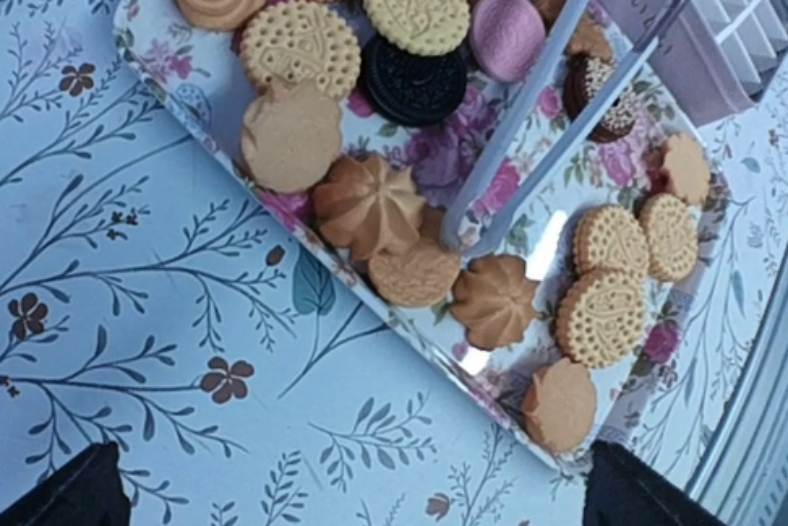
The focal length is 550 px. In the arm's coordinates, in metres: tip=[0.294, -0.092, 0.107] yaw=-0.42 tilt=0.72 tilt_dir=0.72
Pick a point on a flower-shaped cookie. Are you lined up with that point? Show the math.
Flower-shaped cookie: pixel (493, 291)
Spot straight below the gripper: (256, 398)
Offset right in the image ≈ 0.093 m
Offset up in the image ≈ 0.040 m
Image right, in the arm's axes = (cos(yaw), sin(yaw)) = (cos(-0.42), sin(-0.42)) = (0.913, -0.408)
Image up, in the arm's axes = (-sin(yaw), cos(yaw)) = (0.408, 0.913)
Move = offset right * image right + offset up * image up = 0.093 * (0.913, -0.408) + 0.040 * (0.408, 0.913) = (0.101, -0.001) m
New position = tip + move = (0.294, -0.092) + (0.101, -0.001) = (0.395, -0.093) m
Length of the move = sqrt(0.101^2 + (-0.001)^2) = 0.101 m
Lined up (within 0.02 m)? 0.101 >= 0.02, so no
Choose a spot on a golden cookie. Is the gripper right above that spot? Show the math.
Golden cookie: pixel (414, 2)
Spot straight below the gripper: (256, 398)
Offset right in the image ≈ 0.056 m
Offset up in the image ≈ 0.156 m
Image right, in the arm's axes = (cos(yaw), sin(yaw)) = (cos(-0.42), sin(-0.42)) = (0.913, -0.408)
Image up, in the arm's axes = (-sin(yaw), cos(yaw)) = (0.408, 0.913)
Move = offset right * image right + offset up * image up = 0.056 * (0.913, -0.408) + 0.156 * (0.408, 0.913) = (0.115, 0.120) m
New position = tip + move = (0.294, -0.092) + (0.115, 0.120) = (0.409, 0.028) m
Length of the move = sqrt(0.115^2 + 0.120^2) = 0.166 m
Lined up (within 0.02 m)? 0.166 >= 0.02, so no
